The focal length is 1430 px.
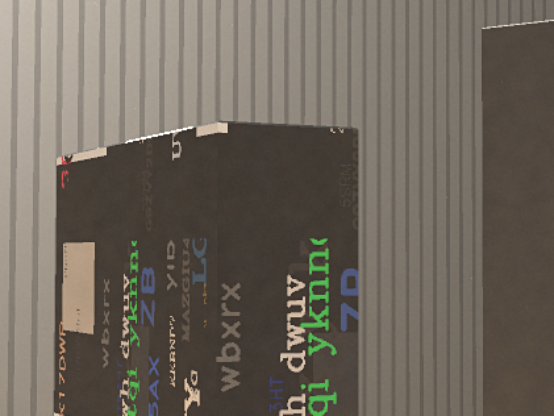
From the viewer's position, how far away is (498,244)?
1040 millimetres

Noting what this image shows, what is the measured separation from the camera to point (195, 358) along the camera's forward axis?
1.659 feet

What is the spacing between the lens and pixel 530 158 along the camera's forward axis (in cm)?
102.5

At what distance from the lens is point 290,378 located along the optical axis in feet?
1.64
